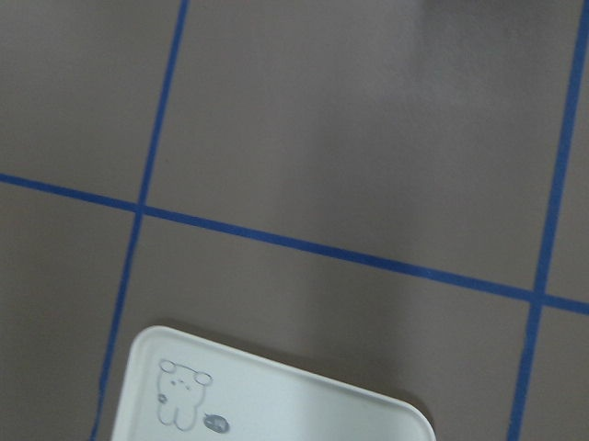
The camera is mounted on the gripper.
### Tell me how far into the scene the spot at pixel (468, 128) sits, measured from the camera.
0.399 metres

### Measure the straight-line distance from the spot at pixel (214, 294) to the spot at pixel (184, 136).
0.175 metres

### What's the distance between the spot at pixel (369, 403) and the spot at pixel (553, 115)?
0.314 metres

